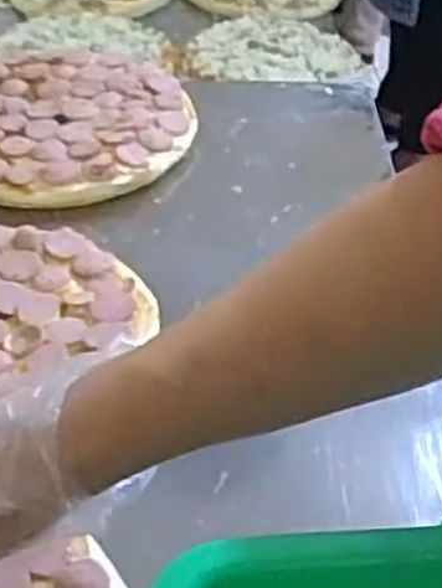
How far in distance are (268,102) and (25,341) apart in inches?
13.55

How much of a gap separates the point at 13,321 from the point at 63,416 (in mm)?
244

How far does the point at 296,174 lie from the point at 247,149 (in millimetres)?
58

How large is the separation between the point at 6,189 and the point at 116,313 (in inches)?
6.52

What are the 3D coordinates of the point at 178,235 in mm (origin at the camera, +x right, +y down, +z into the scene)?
(-29, -42, 650)

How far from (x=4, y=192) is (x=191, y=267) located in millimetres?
153

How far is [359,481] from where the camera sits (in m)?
0.477

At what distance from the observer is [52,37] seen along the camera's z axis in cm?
101.4

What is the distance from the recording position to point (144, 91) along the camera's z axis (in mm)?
757

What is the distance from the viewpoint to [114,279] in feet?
1.926

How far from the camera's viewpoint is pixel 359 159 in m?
0.717

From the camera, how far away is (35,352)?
54.2 centimetres

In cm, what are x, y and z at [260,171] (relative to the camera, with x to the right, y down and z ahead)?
(3.1, -9.5, 71.1)

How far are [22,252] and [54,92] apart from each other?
200 mm

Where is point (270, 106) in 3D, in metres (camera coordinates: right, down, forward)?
(0.042, -0.161, 0.782)

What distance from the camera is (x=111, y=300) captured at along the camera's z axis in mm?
571

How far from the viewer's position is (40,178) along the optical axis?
26.53 inches

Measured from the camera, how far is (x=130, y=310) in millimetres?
562
